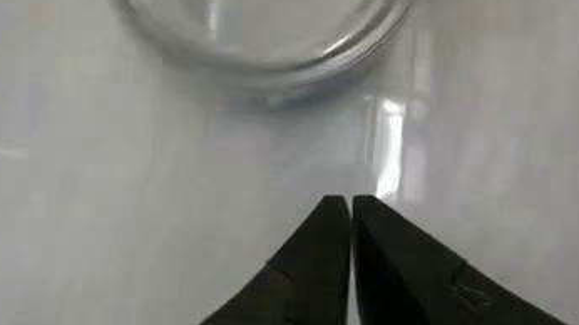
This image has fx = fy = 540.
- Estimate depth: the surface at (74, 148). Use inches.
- 6.7 in.
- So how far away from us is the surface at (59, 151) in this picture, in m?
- 0.170 m.
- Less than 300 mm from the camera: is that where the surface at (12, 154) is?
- Yes.
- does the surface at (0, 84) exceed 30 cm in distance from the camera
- No.
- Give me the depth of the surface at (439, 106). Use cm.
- 16.6 cm.
